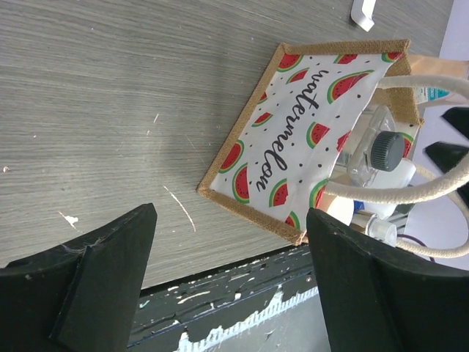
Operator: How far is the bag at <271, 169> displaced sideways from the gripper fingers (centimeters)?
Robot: right: 3.9 cm
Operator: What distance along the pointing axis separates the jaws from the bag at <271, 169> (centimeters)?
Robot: 11.0 cm
